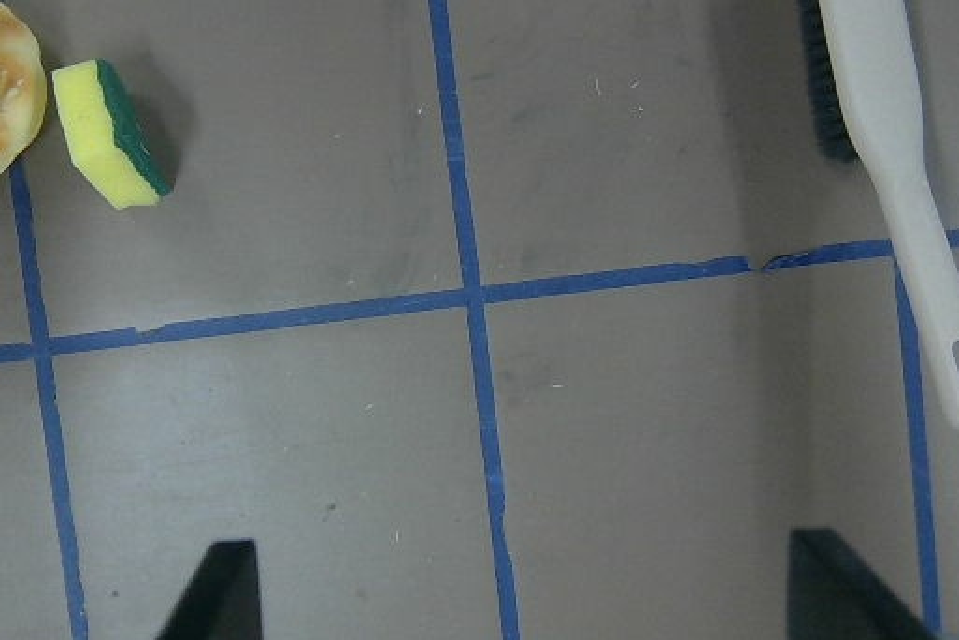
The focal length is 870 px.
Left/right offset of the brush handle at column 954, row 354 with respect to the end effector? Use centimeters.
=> right by 22.3 cm
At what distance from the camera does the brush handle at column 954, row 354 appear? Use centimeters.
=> 40.8 cm
